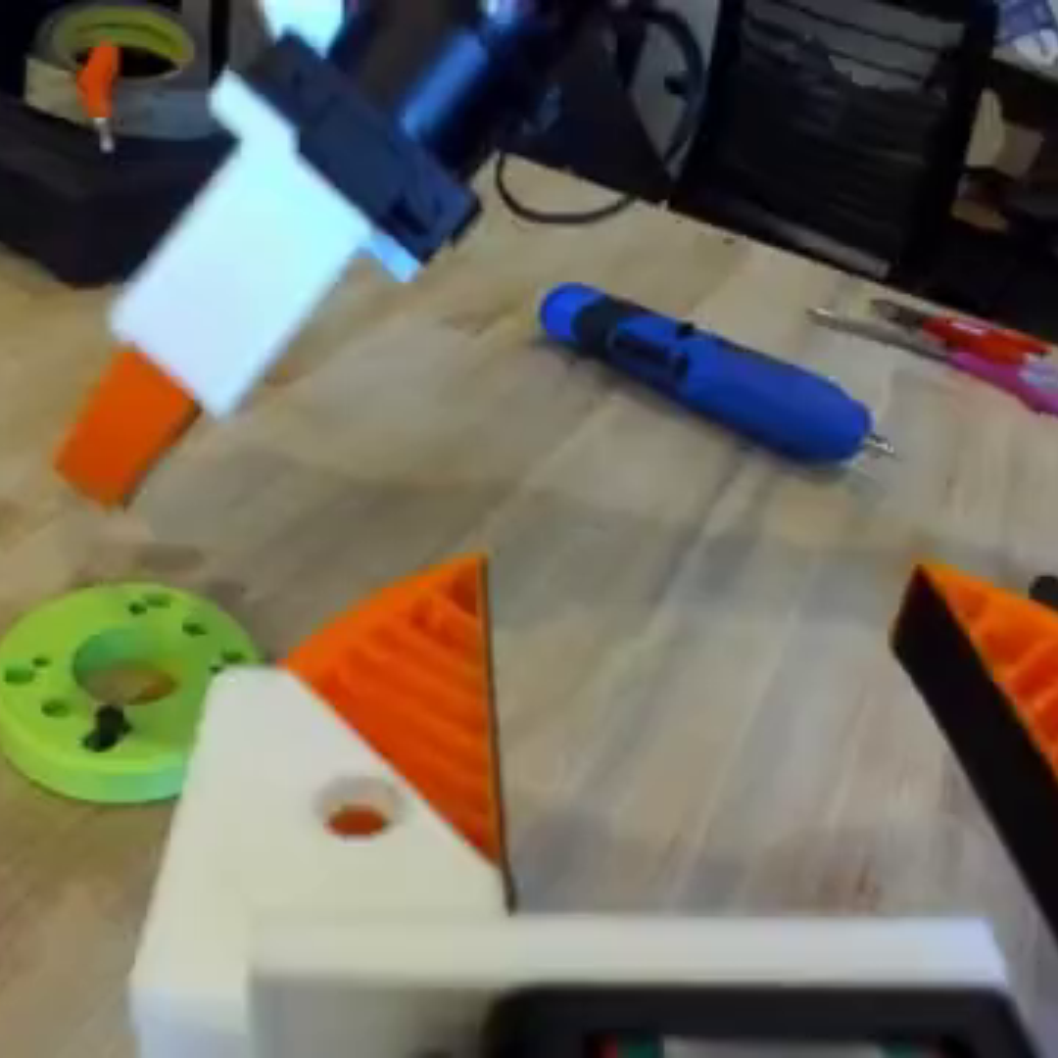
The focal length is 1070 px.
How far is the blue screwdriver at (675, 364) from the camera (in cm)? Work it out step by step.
Actual size ~ 20.6 cm
Edge pixels: (541, 311), (869, 442)
Apparent size = sqrt((869 - 541)**2 + (442 - 311)**2) = 353 px
Depth = focal length * actual size / apparent size = 1070 * 20.6 / 353 = 62.4 cm
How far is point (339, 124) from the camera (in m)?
0.27
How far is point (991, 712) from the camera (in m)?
0.14
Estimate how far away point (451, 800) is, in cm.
11.3
